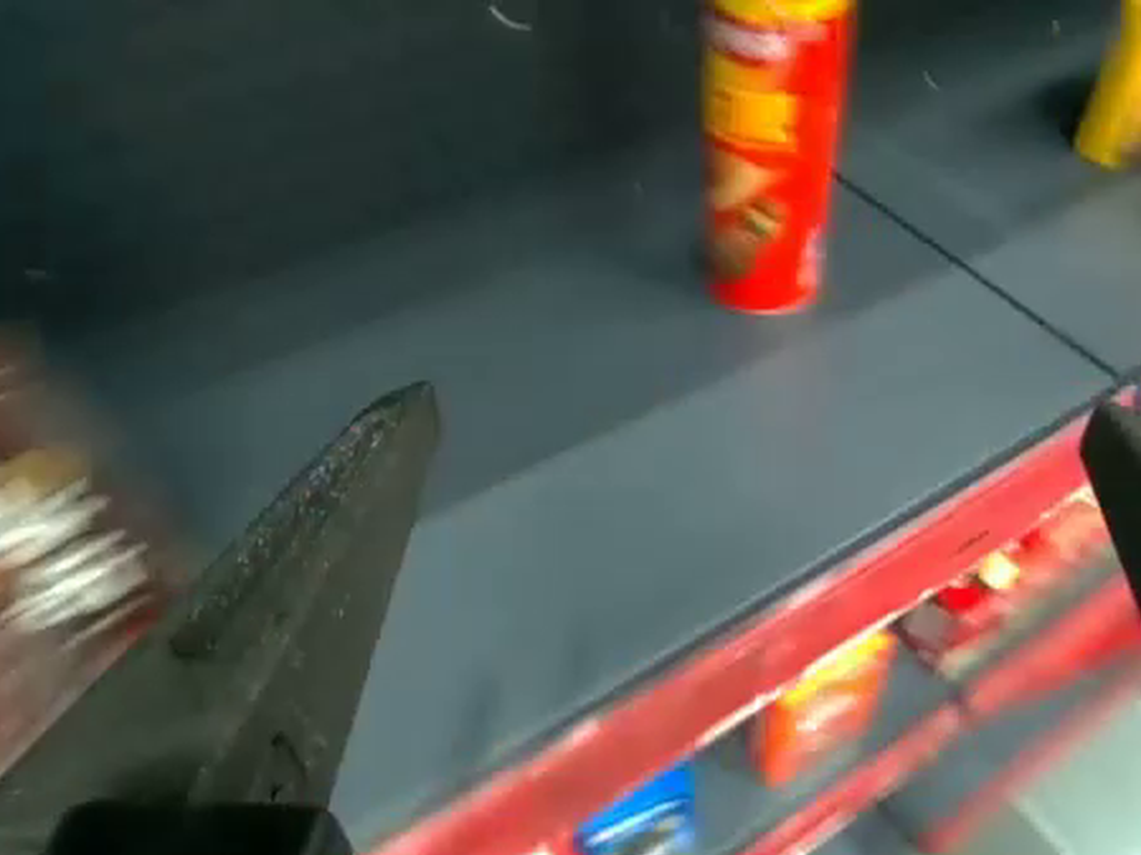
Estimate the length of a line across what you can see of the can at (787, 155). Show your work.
True span: about 6.4 cm
Edges: (709, 152), (833, 157)
Span in the image = sqrt((833 - 709)^2 + (157 - 152)^2) = 124 px
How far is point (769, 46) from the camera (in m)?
0.37
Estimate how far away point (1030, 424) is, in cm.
43.3
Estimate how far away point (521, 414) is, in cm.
44.0
